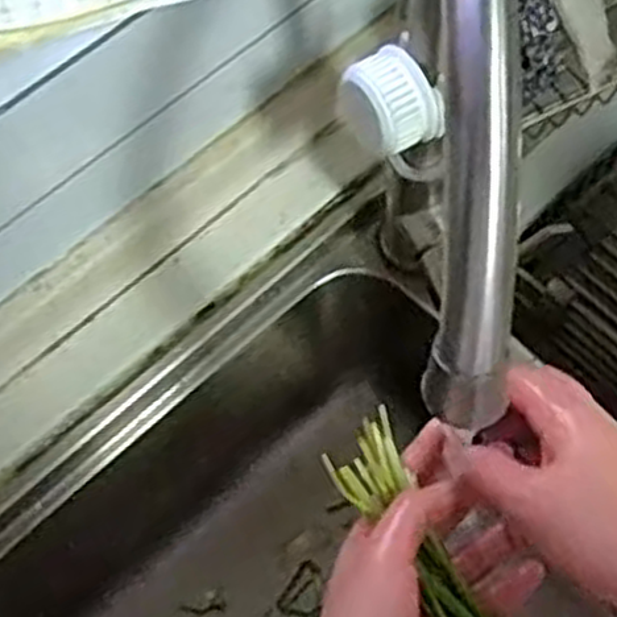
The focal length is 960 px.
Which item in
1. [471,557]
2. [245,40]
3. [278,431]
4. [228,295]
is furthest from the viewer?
[278,431]

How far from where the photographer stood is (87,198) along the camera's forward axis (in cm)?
59.4

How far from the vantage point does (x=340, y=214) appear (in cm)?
67.1

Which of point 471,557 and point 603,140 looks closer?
point 471,557

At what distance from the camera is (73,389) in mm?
609

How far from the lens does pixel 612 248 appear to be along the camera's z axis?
74.8 cm

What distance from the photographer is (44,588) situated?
700 millimetres

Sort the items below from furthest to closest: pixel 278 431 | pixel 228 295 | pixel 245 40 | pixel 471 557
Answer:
1. pixel 278 431
2. pixel 228 295
3. pixel 245 40
4. pixel 471 557

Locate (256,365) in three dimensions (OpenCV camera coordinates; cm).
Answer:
(-4.2, 4.6, 77.7)

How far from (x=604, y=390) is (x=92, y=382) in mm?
362

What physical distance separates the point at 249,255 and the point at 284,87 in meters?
0.12

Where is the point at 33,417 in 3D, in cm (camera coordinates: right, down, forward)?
(-16.9, 6.6, 60.1)

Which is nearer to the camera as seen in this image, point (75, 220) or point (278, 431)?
point (75, 220)

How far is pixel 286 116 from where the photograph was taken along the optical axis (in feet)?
2.19

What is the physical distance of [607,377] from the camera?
702mm

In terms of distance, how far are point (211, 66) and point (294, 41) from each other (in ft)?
0.23

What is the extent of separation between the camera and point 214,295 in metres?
0.64

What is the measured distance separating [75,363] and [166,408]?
2.69 inches

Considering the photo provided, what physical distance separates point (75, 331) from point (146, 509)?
0.18m

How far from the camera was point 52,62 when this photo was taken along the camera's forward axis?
499 millimetres

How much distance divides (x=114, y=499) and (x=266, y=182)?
26.6 centimetres

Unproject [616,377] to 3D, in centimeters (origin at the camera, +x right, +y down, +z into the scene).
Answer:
(22.5, 5.0, 70.0)

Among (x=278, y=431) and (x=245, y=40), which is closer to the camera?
(x=245, y=40)
